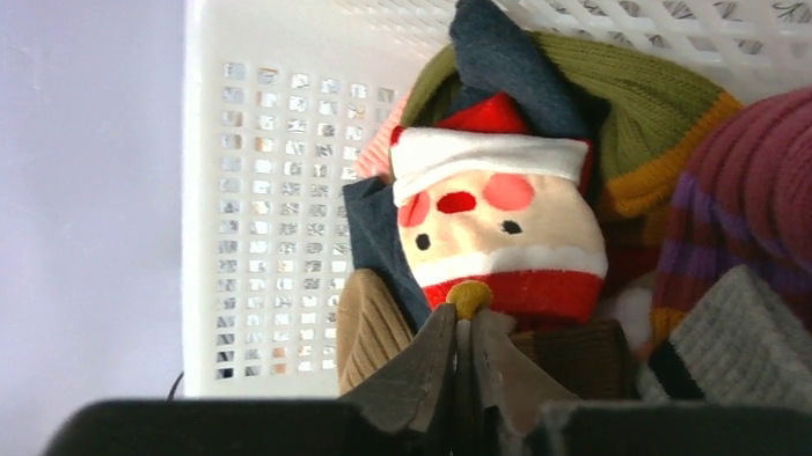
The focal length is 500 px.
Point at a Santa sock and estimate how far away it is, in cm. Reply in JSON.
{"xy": [497, 226], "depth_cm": 16.3}
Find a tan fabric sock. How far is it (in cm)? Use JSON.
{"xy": [374, 336], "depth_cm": 22.9}
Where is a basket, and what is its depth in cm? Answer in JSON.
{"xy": [313, 41], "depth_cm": 21.9}
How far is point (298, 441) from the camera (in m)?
0.033
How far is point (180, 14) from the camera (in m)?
0.543
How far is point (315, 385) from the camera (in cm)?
29.3
